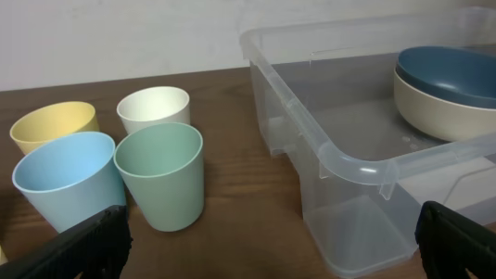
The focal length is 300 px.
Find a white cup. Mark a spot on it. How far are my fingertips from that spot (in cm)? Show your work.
Where the fingertips would meet: at (264, 219), depth ≈ 9.5 cm
White cup: at (157, 106), depth ≈ 36.5 cm
Forward = object depth - fingertip depth = 36.5 - 9.5 = 27.0 cm
Right of the fingertips ≈ -13.2 cm
Down from the fingertips ≈ -4.2 cm
Distance = √(forward² + right² + down²) = √(27.0² + (-13.2)² + (-4.2)²) = 30.3 cm
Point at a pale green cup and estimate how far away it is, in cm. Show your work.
Position in the image: (158, 153)
Opposite edges: (157, 124), (160, 230)
Apparent size = √((160 - 157)² + (230 - 124)²) = 106 px
Actual size ≈ 10.1 cm
Distance = focal length · actual size / apparent size = 300 · 10.1 / 106 = 28.6 cm
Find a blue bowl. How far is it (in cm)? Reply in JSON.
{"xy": [467, 78], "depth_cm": 42.5}
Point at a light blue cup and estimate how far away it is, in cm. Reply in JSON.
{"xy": [45, 181], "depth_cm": 26.8}
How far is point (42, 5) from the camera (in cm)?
50.3
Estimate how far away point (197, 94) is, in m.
0.530
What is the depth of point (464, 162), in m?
0.175
